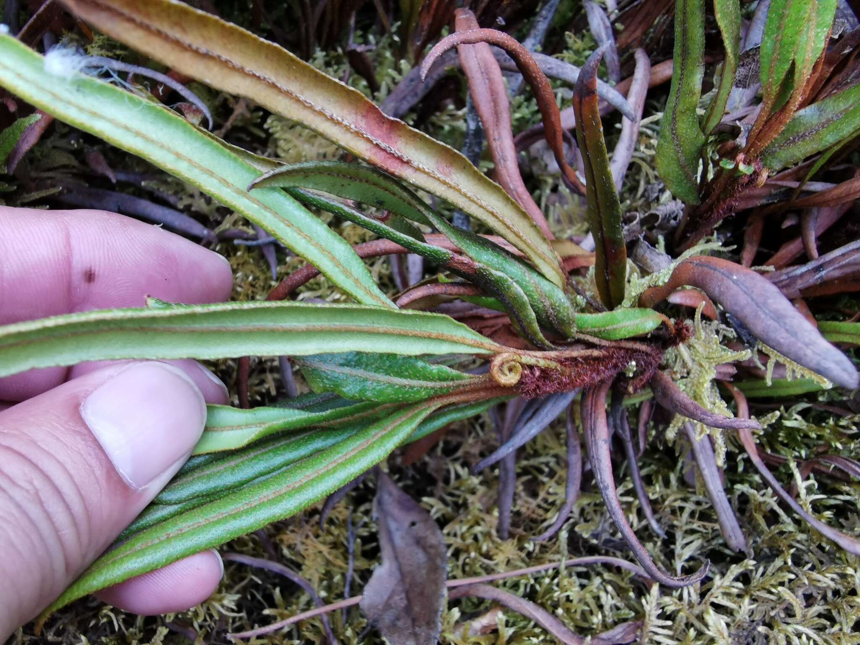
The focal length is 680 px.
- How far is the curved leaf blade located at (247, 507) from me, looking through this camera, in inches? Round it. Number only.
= 3
